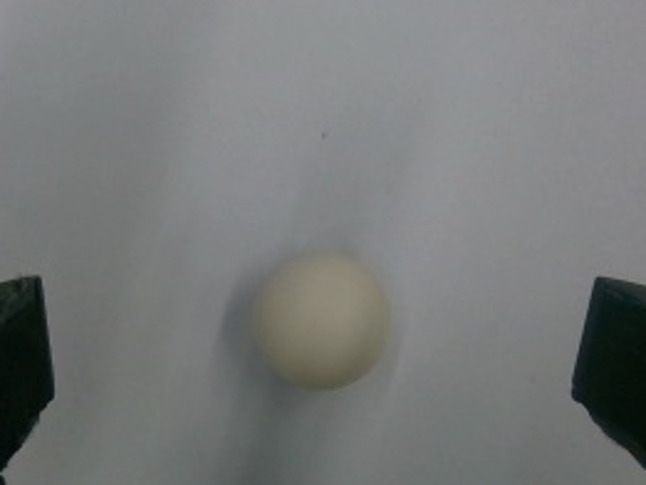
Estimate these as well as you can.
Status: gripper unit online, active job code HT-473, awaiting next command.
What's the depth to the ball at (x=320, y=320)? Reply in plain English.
About 138 millimeters.
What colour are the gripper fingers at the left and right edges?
The gripper fingers are black.
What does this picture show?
A pale cream ball rests on a plain, light grey surface, with a dark gripper finger at each side of the view.
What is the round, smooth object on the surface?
A ball
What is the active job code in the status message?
HT-473
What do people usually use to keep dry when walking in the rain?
An umbrella
